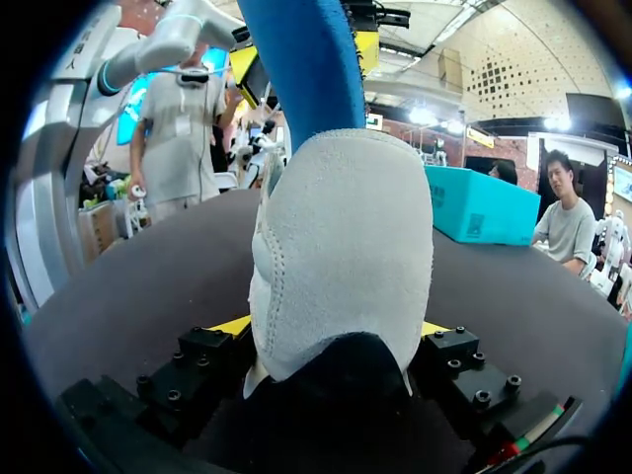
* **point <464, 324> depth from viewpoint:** 14.5 centimetres
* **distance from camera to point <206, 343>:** 6.2 centimetres
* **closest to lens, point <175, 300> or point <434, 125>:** Point <175, 300>
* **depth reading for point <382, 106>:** 537.7 centimetres
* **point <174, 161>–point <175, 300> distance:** 82.3 centimetres
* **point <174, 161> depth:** 65.0 centimetres
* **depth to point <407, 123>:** 526.8 centimetres
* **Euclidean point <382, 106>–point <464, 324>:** 699.6 centimetres
